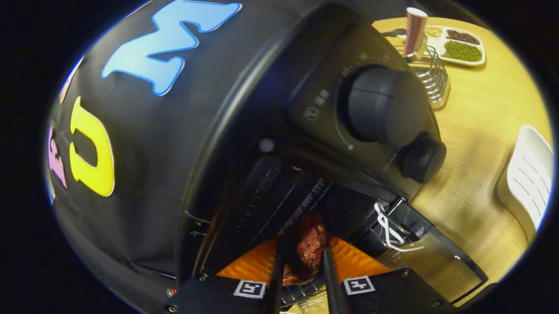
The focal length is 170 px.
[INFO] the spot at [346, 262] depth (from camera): 7.5 cm
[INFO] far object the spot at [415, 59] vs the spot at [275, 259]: The spot at [415, 59]
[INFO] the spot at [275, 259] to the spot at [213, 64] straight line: 41.8 cm
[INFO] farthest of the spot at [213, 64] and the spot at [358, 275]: The spot at [213, 64]
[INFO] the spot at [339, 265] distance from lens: 7.3 cm
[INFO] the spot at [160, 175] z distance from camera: 37.7 cm
